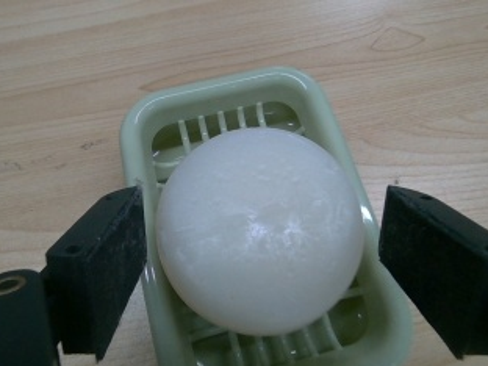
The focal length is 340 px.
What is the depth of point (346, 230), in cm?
9.6
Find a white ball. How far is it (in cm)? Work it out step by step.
Position in the image: (260, 218)
Opposite edges: (157, 231), (362, 231)
Apparent span = 362 - 157 = 205 px
Actual span ≈ 5.9 cm
Distance = focal length · actual span / apparent span = 340 · 5.9 / 205 = 9.8 cm
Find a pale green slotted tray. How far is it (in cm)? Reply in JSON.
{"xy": [354, 343], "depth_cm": 11.4}
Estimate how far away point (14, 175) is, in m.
0.16
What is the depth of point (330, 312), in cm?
12.5
